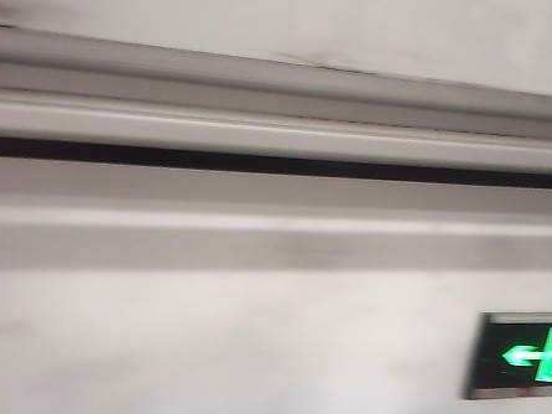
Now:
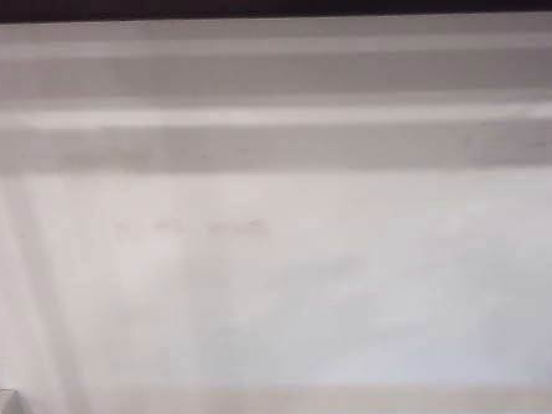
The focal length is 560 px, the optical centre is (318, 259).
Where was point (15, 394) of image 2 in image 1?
out of view
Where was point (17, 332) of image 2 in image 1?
out of view
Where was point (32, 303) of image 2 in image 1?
out of view
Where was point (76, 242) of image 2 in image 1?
out of view
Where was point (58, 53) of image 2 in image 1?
out of view
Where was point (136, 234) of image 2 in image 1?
out of view
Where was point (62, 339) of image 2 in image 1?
out of view
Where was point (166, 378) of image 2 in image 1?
out of view
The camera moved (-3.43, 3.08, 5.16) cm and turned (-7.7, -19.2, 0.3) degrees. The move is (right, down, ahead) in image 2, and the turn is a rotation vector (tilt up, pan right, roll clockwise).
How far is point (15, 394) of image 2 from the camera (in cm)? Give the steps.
Same point in image 1: out of view, so can't triangulate
Estimated depth ≈ 49.0 cm
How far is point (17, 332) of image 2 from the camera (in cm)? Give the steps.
Same point in image 1: out of view, so can't triangulate
Estimated depth ≈ 45.4 cm
